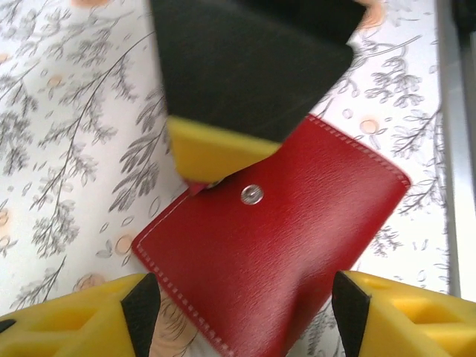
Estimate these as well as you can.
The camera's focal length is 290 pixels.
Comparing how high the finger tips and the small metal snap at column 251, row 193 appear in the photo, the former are lower.
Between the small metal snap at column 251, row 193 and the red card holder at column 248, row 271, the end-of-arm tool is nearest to the red card holder.
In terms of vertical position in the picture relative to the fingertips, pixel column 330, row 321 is further down.
